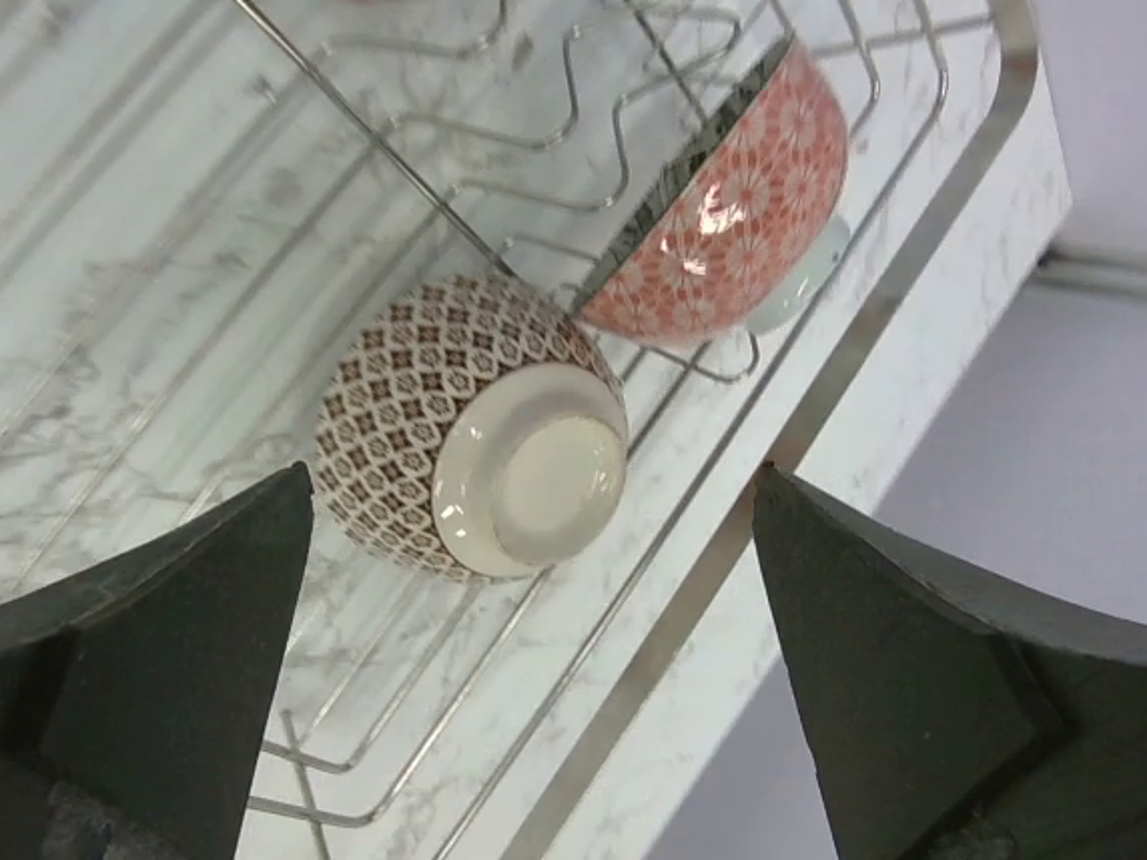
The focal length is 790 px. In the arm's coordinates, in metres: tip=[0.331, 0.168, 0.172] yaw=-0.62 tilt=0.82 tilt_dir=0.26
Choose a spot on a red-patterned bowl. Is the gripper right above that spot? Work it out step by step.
Red-patterned bowl: at (734, 209)
Spot straight below the gripper: (279, 343)
Error right in the image ~ 0.091 m
Error up in the image ~ 0.048 m
Image right, in the arm's axes = (cos(yaw), sin(yaw)) = (cos(-0.62), sin(-0.62)) = (0.814, -0.581)
Image up, in the arm's axes = (-sin(yaw), cos(yaw)) = (0.581, 0.814)
Move = error right * image right + error up * image up = 0.091 * (0.814, -0.581) + 0.048 * (0.581, 0.814) = (0.102, -0.014) m
Target = tip + move = (0.331, 0.168) + (0.102, -0.014) = (0.433, 0.154) m
Length of the move = sqrt(0.102**2 + (-0.014)**2) = 0.103 m
Lined up (within 0.02 m)? 0.103 >= 0.02, so no
